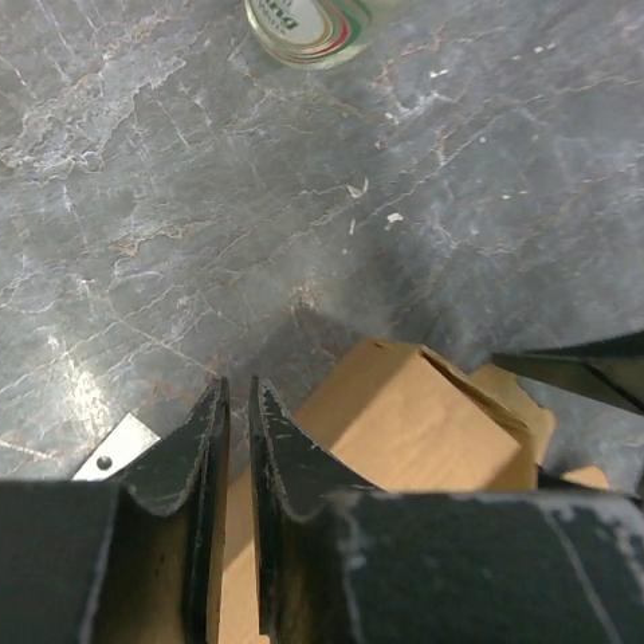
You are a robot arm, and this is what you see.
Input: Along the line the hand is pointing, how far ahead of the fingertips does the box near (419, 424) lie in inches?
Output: Still 0.5 inches.
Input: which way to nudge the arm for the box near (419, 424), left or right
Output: Pretty sure it's right.
